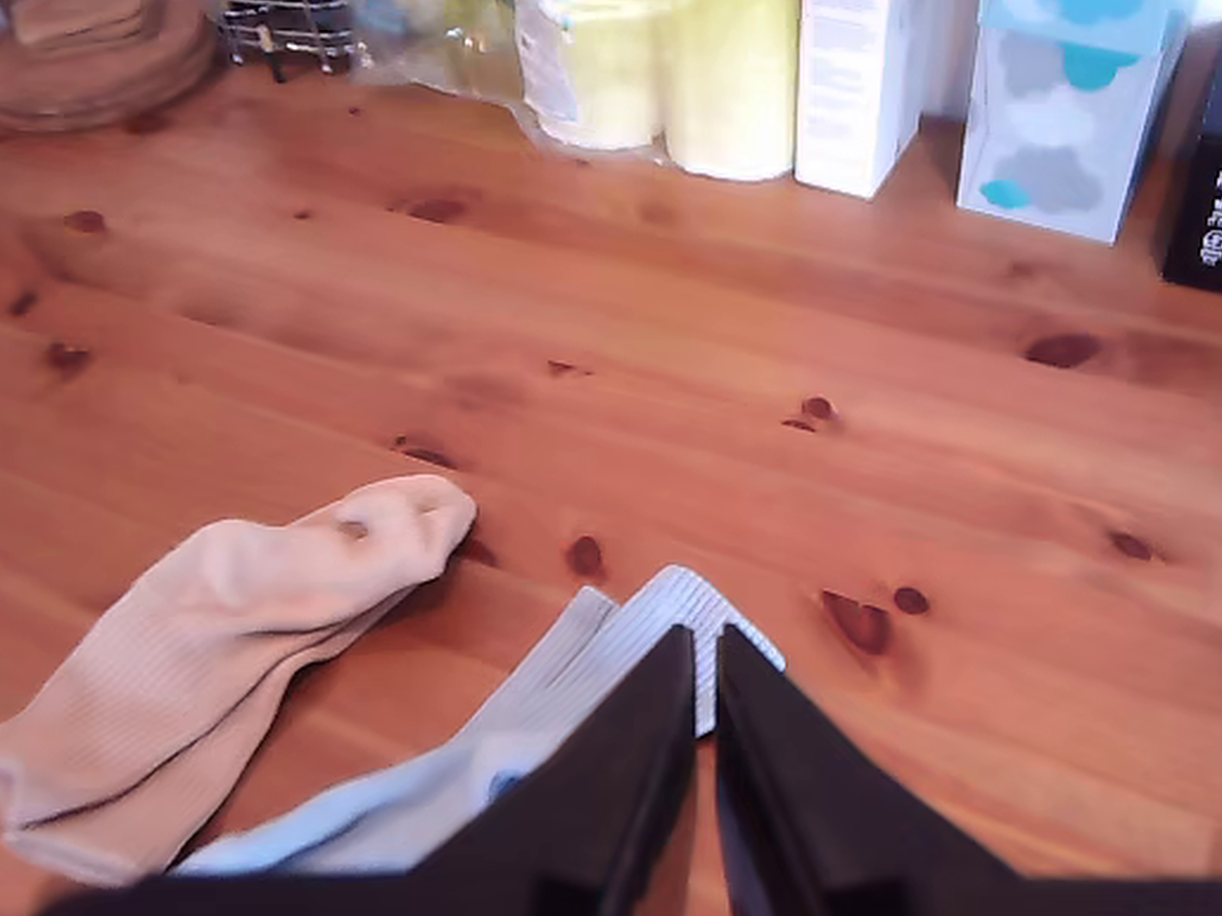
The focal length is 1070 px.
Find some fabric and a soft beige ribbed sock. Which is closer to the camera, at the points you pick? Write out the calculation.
Fabric: pixel (383, 819), depth ≈ 37.5 cm
Soft beige ribbed sock: pixel (141, 734), depth ≈ 43.4 cm
Depths: 37.5 < 43.4
Closer to the camera: fabric
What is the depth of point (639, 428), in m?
0.56
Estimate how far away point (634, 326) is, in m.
0.62
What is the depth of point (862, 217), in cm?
68.1
